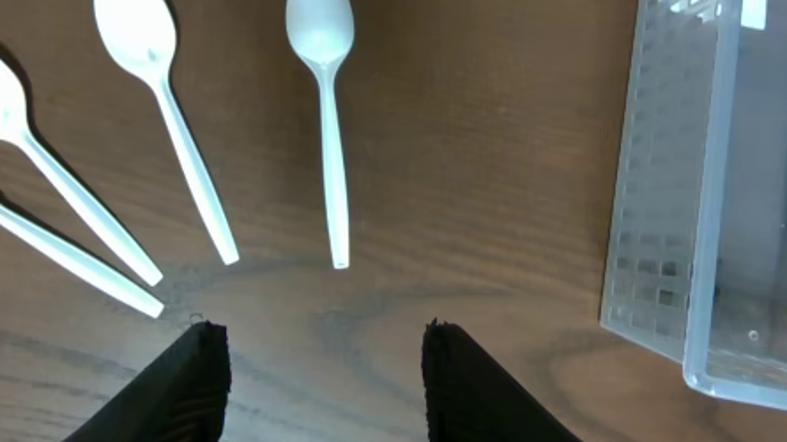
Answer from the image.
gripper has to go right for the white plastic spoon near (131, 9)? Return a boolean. false
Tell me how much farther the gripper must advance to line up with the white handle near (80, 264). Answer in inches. approx. 6.6 inches
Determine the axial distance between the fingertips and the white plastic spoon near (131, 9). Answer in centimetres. approx. 23.8 centimetres
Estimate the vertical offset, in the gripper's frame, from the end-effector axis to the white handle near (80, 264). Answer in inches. down: 4.3 inches
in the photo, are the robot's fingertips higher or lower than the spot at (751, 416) higher
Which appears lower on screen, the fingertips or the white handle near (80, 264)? the fingertips
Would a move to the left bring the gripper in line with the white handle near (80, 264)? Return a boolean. true
